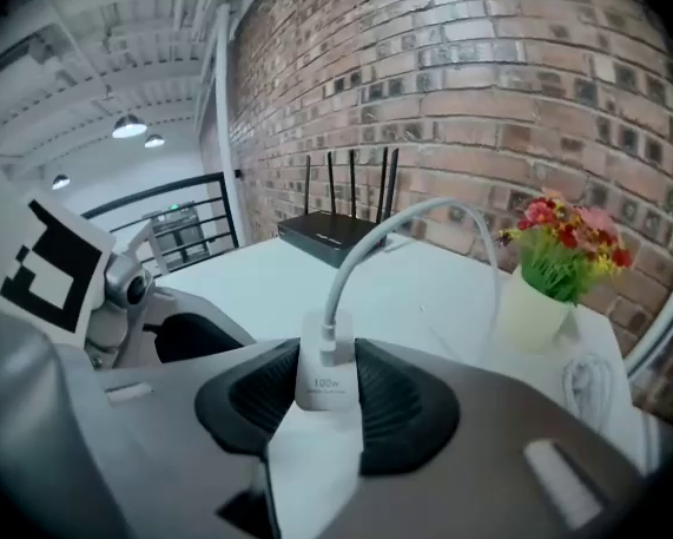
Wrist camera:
What is the distance between the point at (238, 97) and the white charger at (327, 382), measured point to point?
1.784 metres

At what distance from the camera does the point at (218, 248) appear?
1.962 metres

The point at (238, 97) and the white charger at (327, 382): which is further from the camera?
The point at (238, 97)

Camera-to-point at (297, 243) range?
0.406 metres

